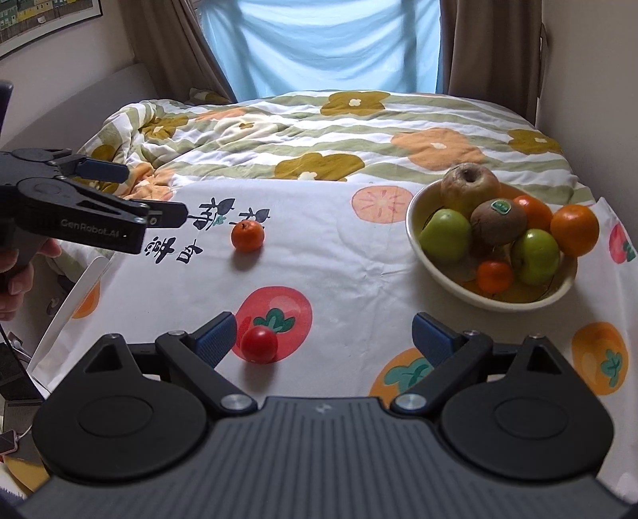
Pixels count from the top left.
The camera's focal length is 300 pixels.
Sliding the small red tomato at pixel x=259, y=345 over to the brownish apple would move it in the image in this vertical direction: up.
The small red tomato at pixel x=259, y=345 is placed, relative to the cream bowl at pixel x=498, y=305, to the left in this shot.
Looking at the image, the small red tomato at pixel x=259, y=345 is positioned relative to the tangerine in this vertical direction: down.
